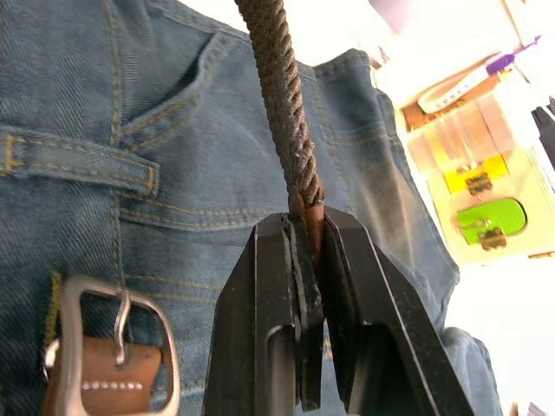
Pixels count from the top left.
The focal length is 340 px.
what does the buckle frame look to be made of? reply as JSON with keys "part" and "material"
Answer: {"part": "buckle frame", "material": "metal"}
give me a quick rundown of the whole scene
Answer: A black gripper is closed on a brown braided strip, with blue jeans filling most of the view behind it. A silver buckle on brown leather is at the lower left. Off to the upper right, out of focus, are a container with yellow and green items and a white and purple object, all on a bright white surface.
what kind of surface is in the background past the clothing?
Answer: a bright white surface
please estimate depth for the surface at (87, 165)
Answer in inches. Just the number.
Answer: 5
